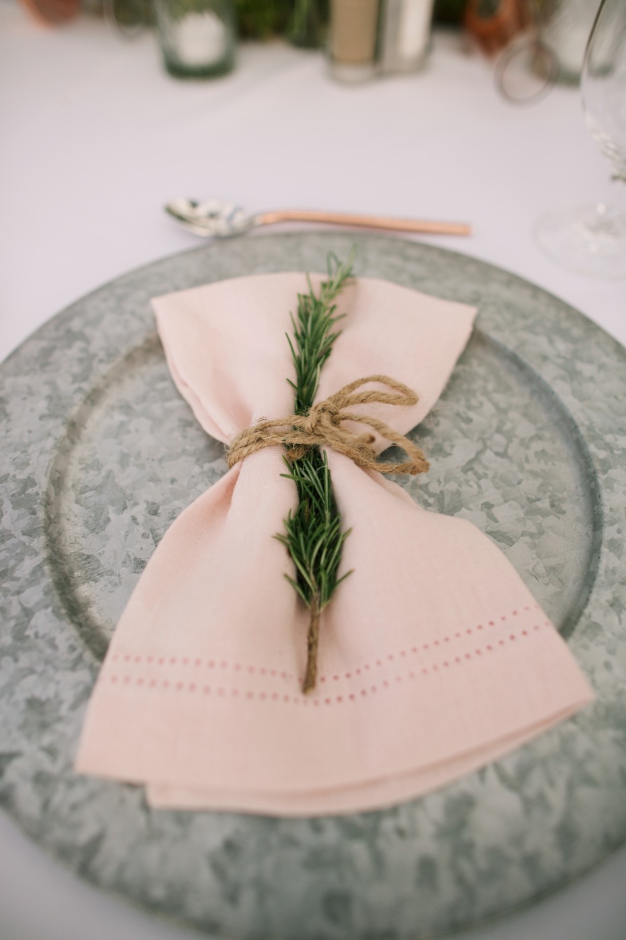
Operator: Identify whichever of the rosemary sprig and the copper spoon handle lies farther from the camera.
Options: the copper spoon handle | the rosemary sprig
Robot: the copper spoon handle
Operator: Check whether the distance from the camera to the silver spoon exceeds 70 centimeters.
Options: Yes | No
Robot: No
Operator: So is the folded napkin at (384, 623) further from the camera than 50 centimeters, would you say?
Options: No | Yes
Robot: No
